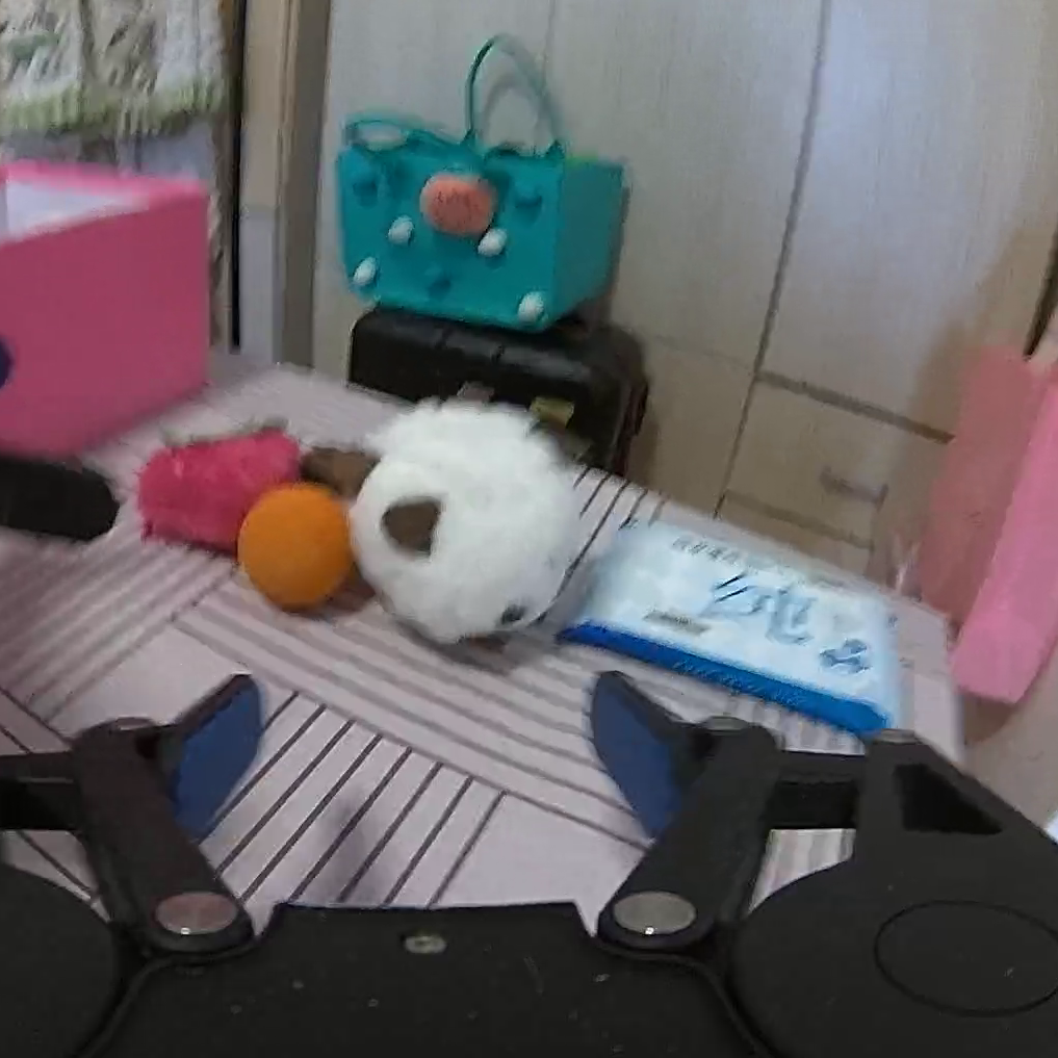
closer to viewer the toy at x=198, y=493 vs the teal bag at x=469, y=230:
the toy
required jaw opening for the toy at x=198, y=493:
43 millimetres
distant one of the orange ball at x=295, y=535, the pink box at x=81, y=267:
the pink box
